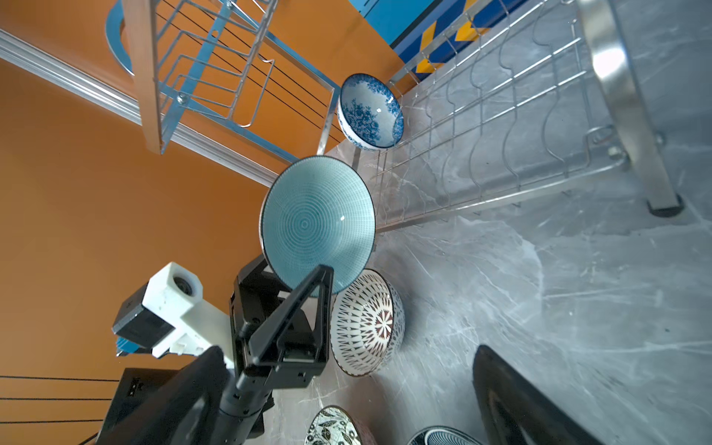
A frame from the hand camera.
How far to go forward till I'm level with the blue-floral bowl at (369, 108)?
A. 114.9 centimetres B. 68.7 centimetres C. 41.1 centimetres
C
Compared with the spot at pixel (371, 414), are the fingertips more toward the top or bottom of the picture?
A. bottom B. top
B
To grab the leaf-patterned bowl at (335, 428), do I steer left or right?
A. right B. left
B
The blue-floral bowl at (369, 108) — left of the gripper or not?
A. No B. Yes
A
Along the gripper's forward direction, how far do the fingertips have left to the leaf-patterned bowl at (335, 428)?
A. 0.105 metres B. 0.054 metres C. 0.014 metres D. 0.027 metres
A
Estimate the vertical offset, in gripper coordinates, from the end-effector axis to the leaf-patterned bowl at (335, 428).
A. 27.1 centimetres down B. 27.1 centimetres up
A
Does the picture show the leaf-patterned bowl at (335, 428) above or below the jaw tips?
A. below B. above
A
